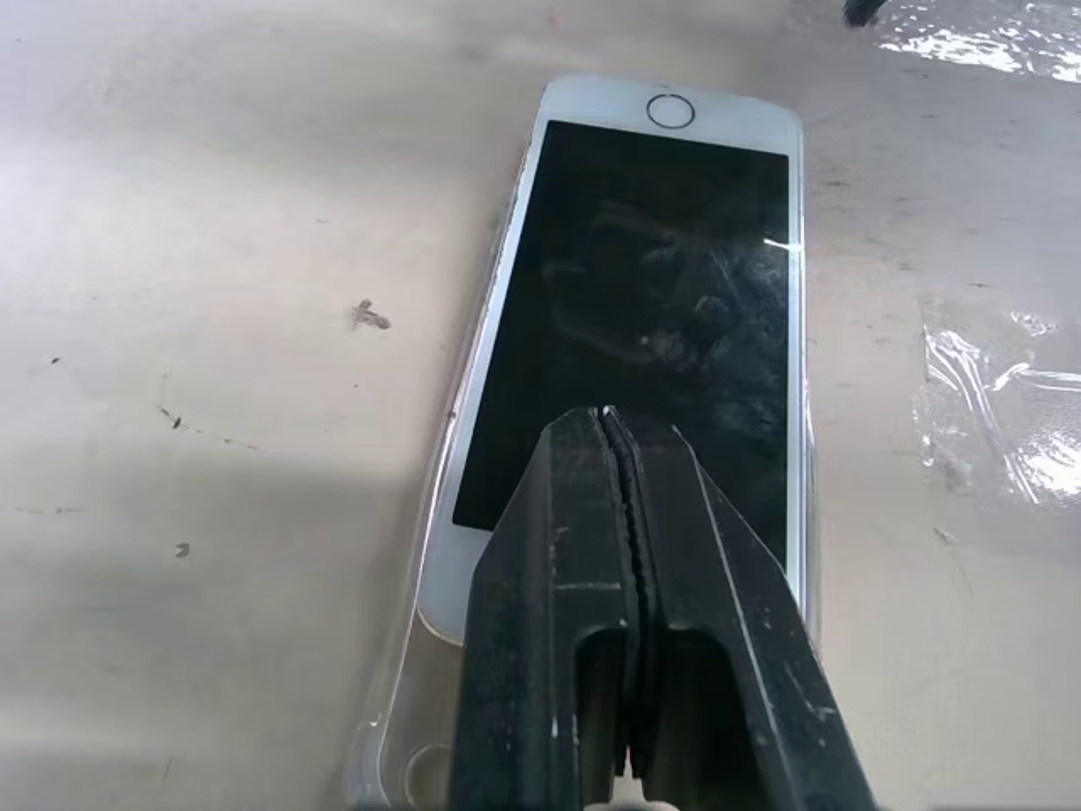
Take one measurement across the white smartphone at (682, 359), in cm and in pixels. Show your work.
Actual span ~ 5.7 cm
Opposite edges: (470, 359), (803, 359)
Span in the image = 803 - 470 = 333 px
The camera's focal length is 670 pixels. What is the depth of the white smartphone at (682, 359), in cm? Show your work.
Depth = focal length * actual span / span in the image = 670 * 5.7 / 333 = 11.5 cm
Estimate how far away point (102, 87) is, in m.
0.15
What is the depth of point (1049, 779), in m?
0.09
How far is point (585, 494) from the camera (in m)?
0.07
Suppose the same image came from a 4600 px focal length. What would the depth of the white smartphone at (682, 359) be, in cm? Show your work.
Depth = focal length * actual span / span in the image = 4600 * 5.7 / 333 = 78.7 cm
